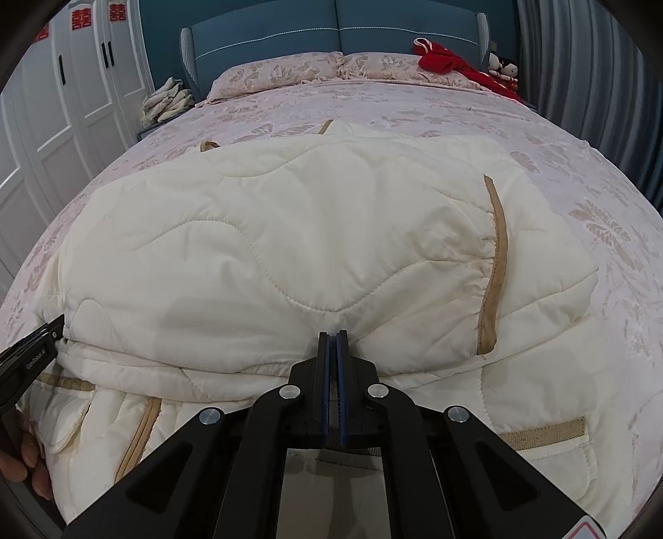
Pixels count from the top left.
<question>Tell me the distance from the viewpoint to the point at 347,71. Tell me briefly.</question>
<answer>I'd estimate 867 millimeters.</answer>
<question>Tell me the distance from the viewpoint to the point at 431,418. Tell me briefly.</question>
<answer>I'd estimate 67 millimeters.</answer>
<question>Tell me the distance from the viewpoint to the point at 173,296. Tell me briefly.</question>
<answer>I'd estimate 104 millimeters.</answer>
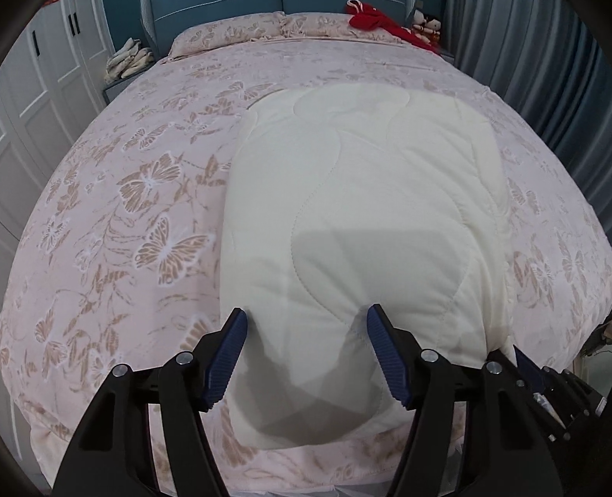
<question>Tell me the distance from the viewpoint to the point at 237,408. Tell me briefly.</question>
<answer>I'd estimate 106 millimeters.</answer>
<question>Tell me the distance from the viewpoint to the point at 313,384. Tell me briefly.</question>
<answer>I'd estimate 105 millimeters.</answer>
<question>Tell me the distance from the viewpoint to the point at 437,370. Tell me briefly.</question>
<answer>I'd estimate 62 millimeters.</answer>
